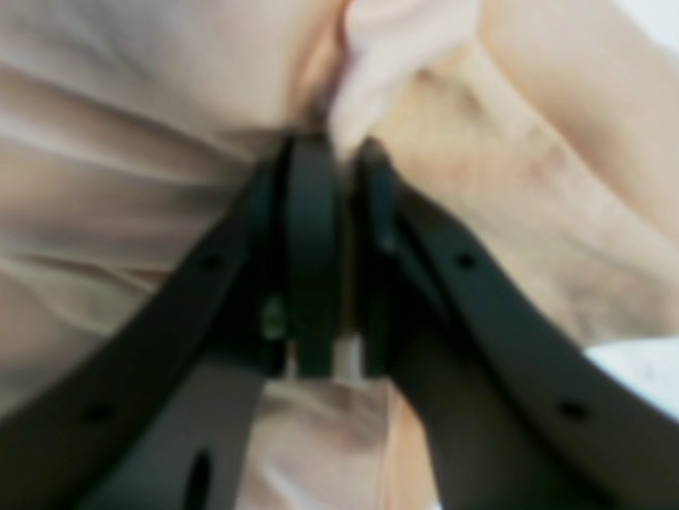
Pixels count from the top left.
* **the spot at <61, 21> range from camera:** 96 mm.
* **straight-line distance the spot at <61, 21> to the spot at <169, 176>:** 34 mm.
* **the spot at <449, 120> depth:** 114 mm.
